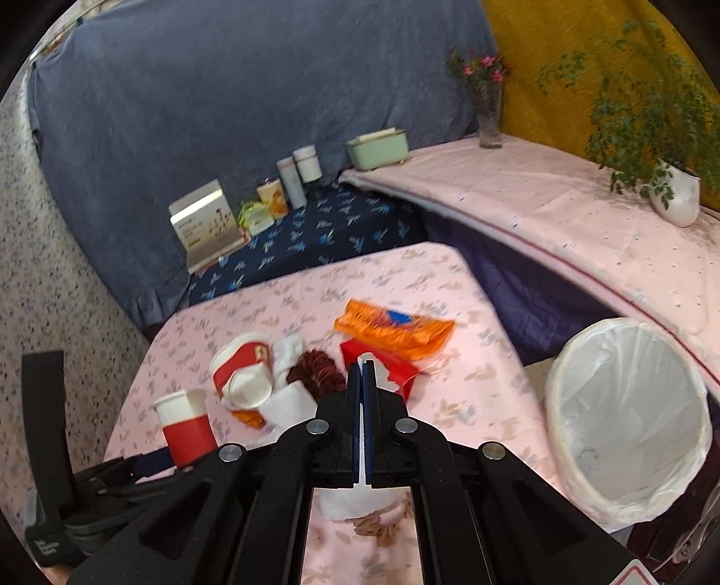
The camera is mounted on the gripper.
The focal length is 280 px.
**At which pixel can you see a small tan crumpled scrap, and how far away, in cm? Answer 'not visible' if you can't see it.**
375,526, 18.6 centimeters

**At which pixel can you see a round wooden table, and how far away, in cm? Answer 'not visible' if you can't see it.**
not visible

